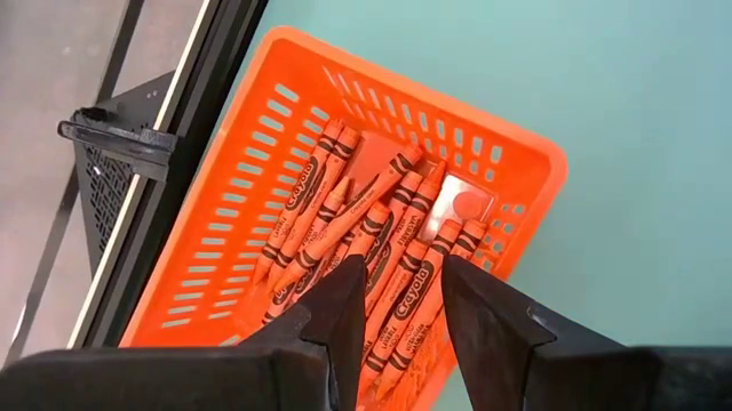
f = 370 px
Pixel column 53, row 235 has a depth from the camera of 139.3cm.
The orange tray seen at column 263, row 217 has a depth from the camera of 16.8cm.
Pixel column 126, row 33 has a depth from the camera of 127.7cm.
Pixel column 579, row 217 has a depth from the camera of 14.8cm.
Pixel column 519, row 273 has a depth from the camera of 15.3cm.
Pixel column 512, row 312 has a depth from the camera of 7.0cm.
